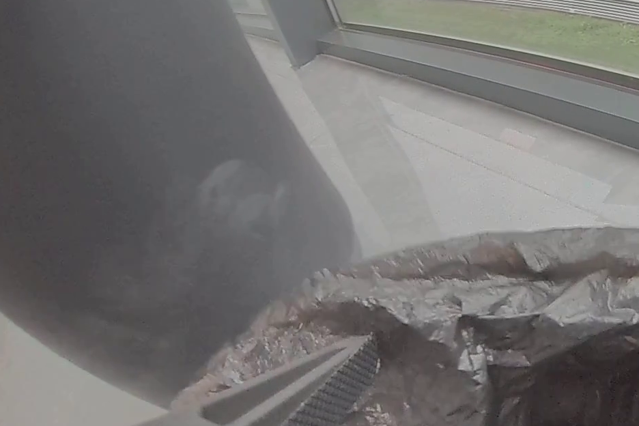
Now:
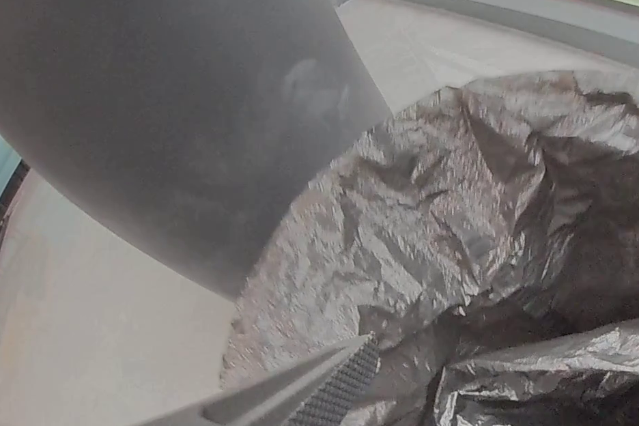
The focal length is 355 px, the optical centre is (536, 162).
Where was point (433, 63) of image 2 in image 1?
[392, 136]
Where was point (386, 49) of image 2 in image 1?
[344, 118]
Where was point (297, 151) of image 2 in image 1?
[222, 269]
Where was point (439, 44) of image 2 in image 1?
[399, 114]
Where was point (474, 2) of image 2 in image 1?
[436, 68]
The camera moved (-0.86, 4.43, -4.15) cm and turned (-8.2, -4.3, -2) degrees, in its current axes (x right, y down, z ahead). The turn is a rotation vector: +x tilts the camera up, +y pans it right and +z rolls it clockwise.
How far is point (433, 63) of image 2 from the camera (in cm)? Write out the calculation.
Match in image 1: (392, 136)
Lens distortion: too large to triangulate
Estimated depth ≈ 59.2 cm
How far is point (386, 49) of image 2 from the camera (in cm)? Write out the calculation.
Match in image 1: (344, 118)
Lens distortion: too large to triangulate
Estimated depth ≈ 65.4 cm
